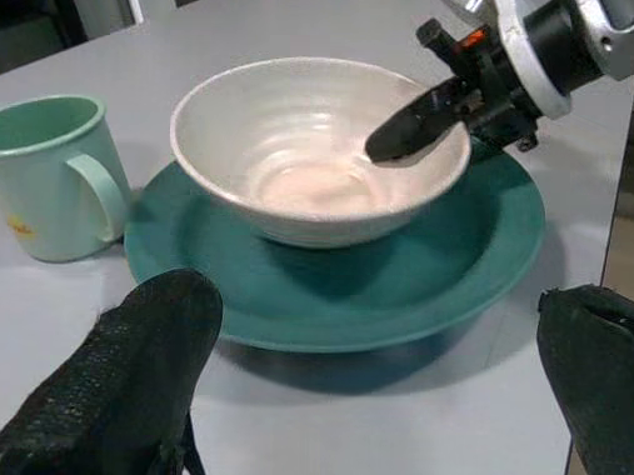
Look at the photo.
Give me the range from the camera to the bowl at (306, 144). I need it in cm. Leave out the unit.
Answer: 32.5
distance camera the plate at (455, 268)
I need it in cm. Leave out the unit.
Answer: 26.2
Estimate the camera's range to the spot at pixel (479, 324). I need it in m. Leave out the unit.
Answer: 0.236
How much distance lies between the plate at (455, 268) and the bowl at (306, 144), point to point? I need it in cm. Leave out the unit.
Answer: 12.4
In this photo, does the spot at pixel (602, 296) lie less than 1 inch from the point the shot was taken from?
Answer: no
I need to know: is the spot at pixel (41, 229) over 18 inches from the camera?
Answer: no
